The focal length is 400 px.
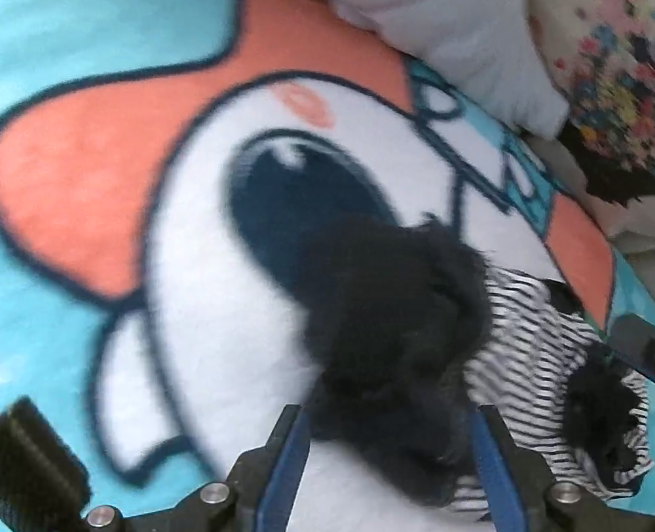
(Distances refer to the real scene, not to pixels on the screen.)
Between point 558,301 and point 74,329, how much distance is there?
0.280 meters

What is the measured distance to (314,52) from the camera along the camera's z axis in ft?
0.743

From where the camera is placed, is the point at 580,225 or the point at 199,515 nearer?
the point at 199,515

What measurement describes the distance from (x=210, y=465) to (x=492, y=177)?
26.0cm

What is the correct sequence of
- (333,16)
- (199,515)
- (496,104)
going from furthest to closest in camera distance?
(496,104), (333,16), (199,515)

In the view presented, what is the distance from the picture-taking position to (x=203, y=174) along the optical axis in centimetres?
16.7

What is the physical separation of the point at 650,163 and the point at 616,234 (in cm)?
17.0

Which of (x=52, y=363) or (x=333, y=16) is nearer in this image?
(x=52, y=363)

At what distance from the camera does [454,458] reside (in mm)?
147

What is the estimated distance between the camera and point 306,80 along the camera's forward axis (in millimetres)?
216

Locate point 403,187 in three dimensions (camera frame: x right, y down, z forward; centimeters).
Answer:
(4.3, -4.6, 22.7)

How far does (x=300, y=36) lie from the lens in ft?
0.737

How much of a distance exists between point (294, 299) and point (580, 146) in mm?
272

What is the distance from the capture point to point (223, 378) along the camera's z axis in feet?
0.478

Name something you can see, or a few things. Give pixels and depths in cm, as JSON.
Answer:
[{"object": "round cartoon cushion", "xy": [65, 144], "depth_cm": 13.7}, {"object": "pants", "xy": [524, 341], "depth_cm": 21.8}]

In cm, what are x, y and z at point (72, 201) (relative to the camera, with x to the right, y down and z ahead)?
(-10.1, -2.7, 13.4)

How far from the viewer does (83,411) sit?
0.381 feet

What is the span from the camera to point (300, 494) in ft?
0.474
